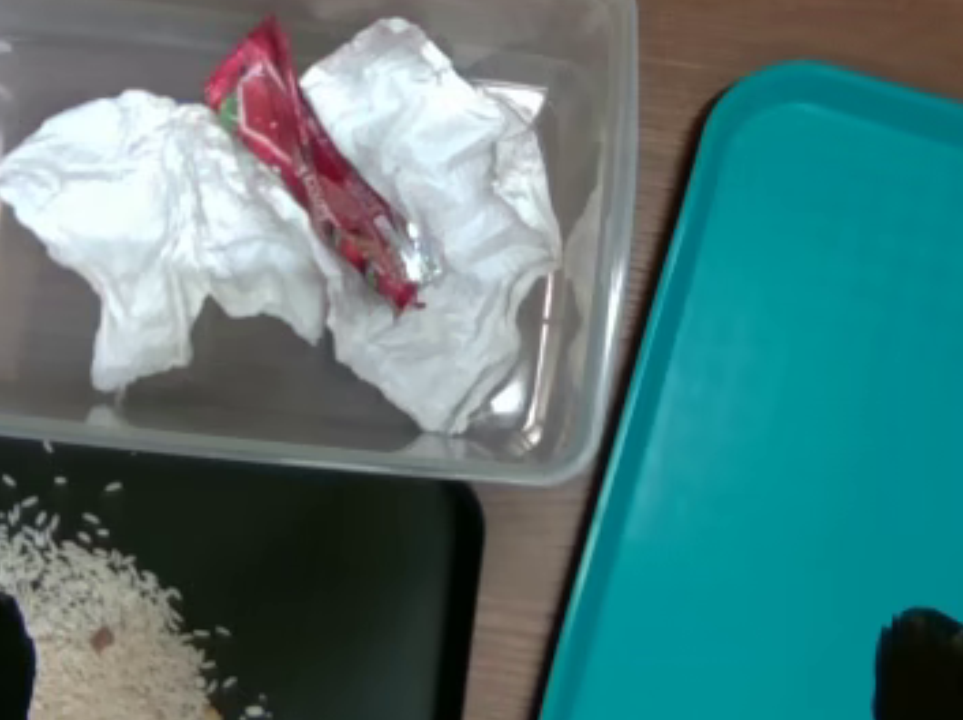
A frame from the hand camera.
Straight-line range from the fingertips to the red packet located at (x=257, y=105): 0.308 m.
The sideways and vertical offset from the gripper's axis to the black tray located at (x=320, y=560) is 0.061 m to the left and 0.192 m down.
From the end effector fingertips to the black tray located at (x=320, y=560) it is 0.310 m.
